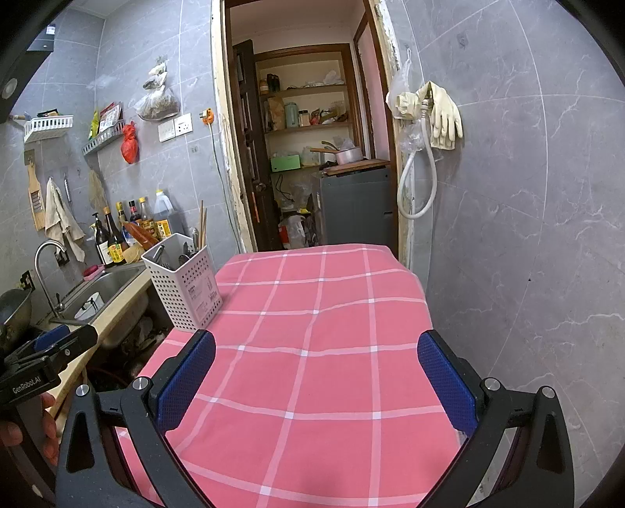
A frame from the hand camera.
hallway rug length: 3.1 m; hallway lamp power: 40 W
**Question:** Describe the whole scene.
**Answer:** This is a small kitchen with grey marble-look walls and a pink checked cloth covering a table in the middle. A sink, bottles and a utensil basket are on the left, and gloves hang on the right wall. An open doorway at the back shows shelves filled with household items.

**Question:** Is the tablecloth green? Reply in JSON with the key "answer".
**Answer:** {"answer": "no"}

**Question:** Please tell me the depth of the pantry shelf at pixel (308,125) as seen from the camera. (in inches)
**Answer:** Around 74.7in.

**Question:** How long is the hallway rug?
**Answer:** 3.1 m

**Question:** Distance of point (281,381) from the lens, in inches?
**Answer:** 11.6in from the camera.

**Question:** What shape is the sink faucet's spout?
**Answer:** A curved arch

